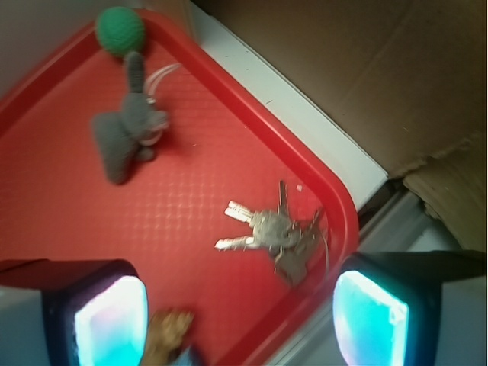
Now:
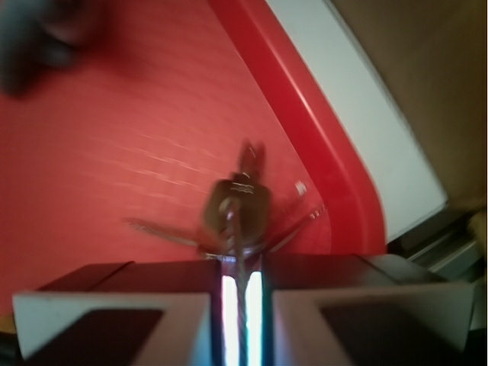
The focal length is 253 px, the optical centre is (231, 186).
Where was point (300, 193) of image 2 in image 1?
[301, 194]
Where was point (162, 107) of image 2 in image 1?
[211, 168]
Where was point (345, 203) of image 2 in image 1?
[326, 193]
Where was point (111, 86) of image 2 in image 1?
[179, 163]
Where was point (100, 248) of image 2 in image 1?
[200, 255]
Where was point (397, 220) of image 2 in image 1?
[361, 195]
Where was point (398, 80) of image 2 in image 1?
[338, 116]
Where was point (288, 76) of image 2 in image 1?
[277, 135]
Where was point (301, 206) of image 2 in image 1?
[303, 199]
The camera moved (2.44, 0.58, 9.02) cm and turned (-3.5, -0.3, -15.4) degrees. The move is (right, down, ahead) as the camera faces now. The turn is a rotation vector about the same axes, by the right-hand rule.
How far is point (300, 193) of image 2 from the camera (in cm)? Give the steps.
In image 1: (301, 194)
Lens distortion: small
Without the rotation = (301, 194) rotated by (3.5, 0.3, 15.4) degrees = (300, 197)
Shift in y = 197 - 193 = 4 px, too small to triangulate
Depth by eye ≈ 12.0 cm
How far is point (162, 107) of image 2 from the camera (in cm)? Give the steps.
In image 1: (211, 168)
Lens distortion: small
Without the rotation = (211, 168) rotated by (3.5, 0.3, 15.4) degrees = (220, 148)
Shift in x = 220 - 162 = 58 px
Pixels from centre = 220 - 231 = -11 px
Depth = (focal length × move right - pixels from centre × move ahead) / shift = (253 × 2.44 - (-11) × 9.02) / 58 = (617.32 - (-99.22)) / 58 = 716.54 / 58 = 12.4 cm
